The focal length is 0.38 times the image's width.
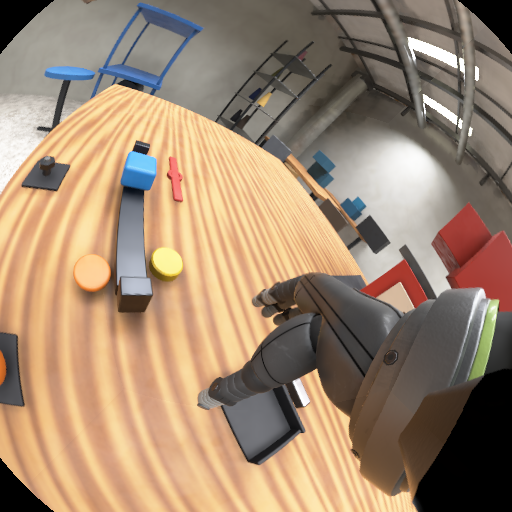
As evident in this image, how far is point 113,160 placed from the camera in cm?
27.7

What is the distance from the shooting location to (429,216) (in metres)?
2.167

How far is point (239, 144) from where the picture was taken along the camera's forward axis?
0.914m

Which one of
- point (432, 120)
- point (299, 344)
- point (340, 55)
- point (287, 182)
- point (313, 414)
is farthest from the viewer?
point (340, 55)

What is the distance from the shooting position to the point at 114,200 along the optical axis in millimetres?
237

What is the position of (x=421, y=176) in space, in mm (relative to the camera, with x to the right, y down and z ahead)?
(2715, -1304, 2225)

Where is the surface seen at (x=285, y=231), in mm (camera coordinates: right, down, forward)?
(85, -71, 560)

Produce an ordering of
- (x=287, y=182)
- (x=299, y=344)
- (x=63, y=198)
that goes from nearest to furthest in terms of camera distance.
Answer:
(x=299, y=344)
(x=63, y=198)
(x=287, y=182)

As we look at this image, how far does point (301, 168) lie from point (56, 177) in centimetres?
278.6

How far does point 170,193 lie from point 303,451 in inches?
18.96

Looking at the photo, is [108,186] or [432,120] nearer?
[108,186]

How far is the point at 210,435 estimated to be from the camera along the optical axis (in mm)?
139

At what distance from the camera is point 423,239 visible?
2.243 m

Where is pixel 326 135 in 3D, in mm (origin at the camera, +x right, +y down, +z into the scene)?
(1542, -2636, 3550)

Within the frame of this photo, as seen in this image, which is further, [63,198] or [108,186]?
[108,186]

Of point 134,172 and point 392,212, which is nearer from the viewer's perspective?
point 134,172

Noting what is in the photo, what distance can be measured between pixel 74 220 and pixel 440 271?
3.518 m

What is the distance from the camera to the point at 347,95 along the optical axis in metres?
2.449

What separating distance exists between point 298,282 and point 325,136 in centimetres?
459.3

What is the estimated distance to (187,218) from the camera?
325 millimetres

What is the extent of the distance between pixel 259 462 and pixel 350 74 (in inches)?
191.62

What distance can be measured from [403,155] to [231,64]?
318.7cm

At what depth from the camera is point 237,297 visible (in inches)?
11.46
